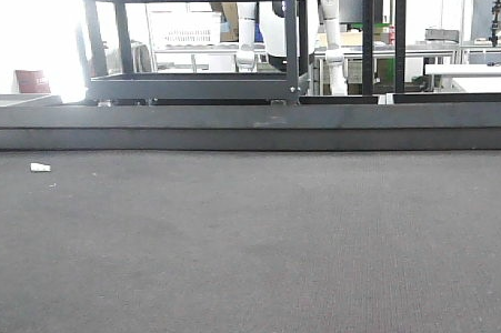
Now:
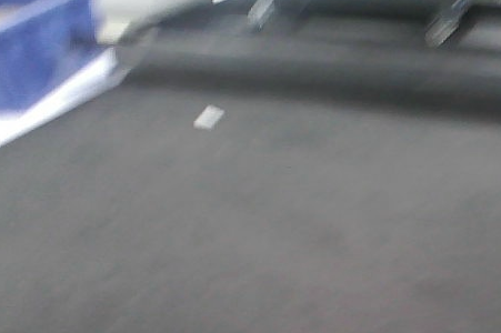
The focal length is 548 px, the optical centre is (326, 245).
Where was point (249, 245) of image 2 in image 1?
[77, 240]
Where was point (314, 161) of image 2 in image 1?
[151, 185]
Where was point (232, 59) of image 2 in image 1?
[67, 118]
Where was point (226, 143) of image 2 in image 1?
[58, 181]
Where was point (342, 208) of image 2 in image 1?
[178, 209]
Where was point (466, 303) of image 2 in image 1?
[295, 253]
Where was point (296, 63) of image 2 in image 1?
[131, 117]
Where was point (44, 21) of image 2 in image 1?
out of view
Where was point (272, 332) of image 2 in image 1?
[99, 292]
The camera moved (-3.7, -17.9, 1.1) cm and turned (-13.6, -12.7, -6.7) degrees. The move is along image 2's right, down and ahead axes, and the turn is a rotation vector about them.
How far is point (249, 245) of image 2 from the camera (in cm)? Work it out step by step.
Same point in image 1: (77, 240)
Lens distortion: small
Without the rotation = (77, 240) rotated by (13.6, 12.7, 6.7) degrees = (216, 91)
Shift in y = 91 - 245 = -154 px
Pixels from centre = 91 - 245 = -154 px
Depth = (focal length * move down - pixels from centre * move ahead) / shift = (548 * (-17.9) - (-154) * 1.1) / (-154) = (-9809.2 - (-169.4)) / (-154) = -9639.8 / (-154) = 62.6 cm
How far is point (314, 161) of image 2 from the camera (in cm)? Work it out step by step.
Same point in image 1: (151, 185)
Lens distortion: small
Without the rotation = (151, 185) rotated by (13.6, 12.7, 6.7) degrees = (288, 39)
Shift in y = 39 - 161 = -122 px
Pixels from centre = 39 - 245 = -206 px
Depth = (focal length * move down - pixels from centre * move ahead) / shift = (548 * (-17.9) - (-206) * 1.1) / (-122) = (-9809.2 - (-226.6)) / (-122) = -9582.6 / (-122) = 78.5 cm
